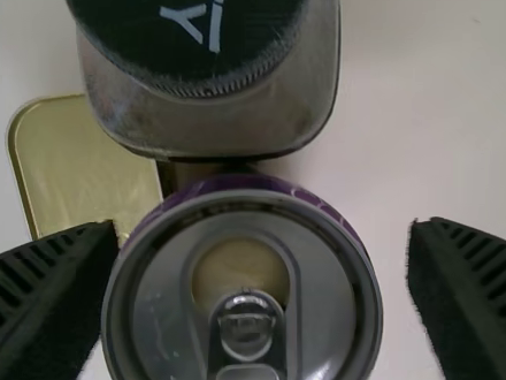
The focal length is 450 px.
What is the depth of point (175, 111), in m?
0.097
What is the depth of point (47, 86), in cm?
21.9
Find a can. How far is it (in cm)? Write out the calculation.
Location: (244, 318)
Edges: (116, 266), (373, 365)
Span in pixels = √((373 - 116)² + (365 - 266)²) = 275 px
Actual span ≈ 5.6 cm
Distance = focal length · actual span / span in pixels = 450 · 5.6 / 275 = 9.2 cm
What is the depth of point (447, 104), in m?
0.244
